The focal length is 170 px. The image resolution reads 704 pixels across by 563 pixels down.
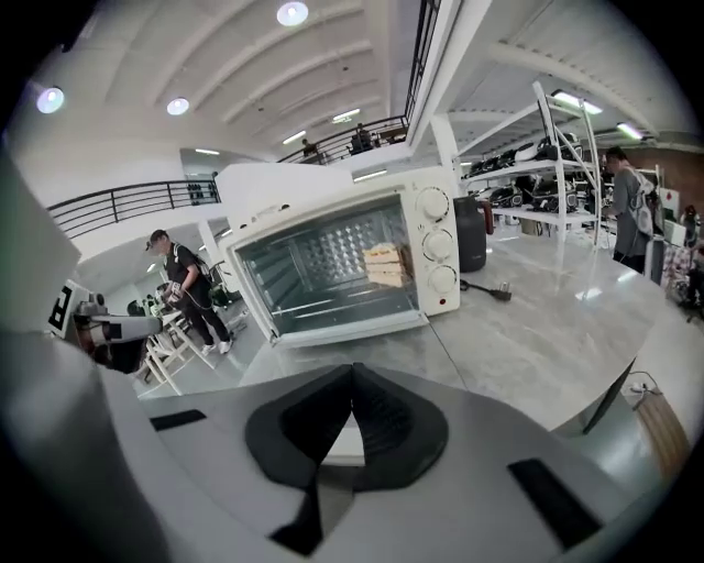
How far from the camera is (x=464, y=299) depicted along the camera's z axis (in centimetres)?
34.0

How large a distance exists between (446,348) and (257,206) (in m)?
4.991

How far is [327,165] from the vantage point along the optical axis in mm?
4498

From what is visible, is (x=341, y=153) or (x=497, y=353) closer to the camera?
(x=497, y=353)

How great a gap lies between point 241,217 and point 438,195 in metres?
5.360

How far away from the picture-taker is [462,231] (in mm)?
397

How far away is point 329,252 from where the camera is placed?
1.688ft

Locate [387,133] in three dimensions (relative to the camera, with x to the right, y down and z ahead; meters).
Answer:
(1.014, -4.471, 3.891)

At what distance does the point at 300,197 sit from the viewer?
363.5 centimetres

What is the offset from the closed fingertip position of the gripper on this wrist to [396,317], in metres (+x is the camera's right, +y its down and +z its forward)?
(0.091, 0.012, 0.209)

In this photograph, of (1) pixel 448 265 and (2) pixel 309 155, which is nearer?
(1) pixel 448 265

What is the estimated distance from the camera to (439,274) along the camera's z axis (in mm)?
262

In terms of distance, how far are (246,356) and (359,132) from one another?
19.903 ft

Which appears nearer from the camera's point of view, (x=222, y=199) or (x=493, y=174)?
(x=493, y=174)

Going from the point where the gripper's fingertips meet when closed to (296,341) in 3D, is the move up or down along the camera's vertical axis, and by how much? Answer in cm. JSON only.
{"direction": "down", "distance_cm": 6.9}

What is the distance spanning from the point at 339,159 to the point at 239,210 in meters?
3.476

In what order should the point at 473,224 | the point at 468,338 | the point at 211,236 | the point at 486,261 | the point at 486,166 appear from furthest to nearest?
the point at 211,236, the point at 486,166, the point at 486,261, the point at 473,224, the point at 468,338

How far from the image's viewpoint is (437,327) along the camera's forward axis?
297mm

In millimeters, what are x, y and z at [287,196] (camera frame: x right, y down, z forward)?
(-1616, -2158, 3655)

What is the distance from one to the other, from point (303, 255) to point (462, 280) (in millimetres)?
476

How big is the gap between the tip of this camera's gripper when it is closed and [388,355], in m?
0.192

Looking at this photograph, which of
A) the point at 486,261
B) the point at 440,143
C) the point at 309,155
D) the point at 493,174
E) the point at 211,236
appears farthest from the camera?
the point at 309,155

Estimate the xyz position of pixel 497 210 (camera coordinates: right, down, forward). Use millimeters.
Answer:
(1619, -827, 1432)

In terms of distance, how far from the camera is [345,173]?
10.793 ft

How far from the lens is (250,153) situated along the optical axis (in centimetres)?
506.9

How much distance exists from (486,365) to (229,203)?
587.3cm

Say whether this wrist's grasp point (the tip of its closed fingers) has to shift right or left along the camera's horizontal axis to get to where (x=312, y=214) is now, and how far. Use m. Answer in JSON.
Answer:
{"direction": "left", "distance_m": 0.056}
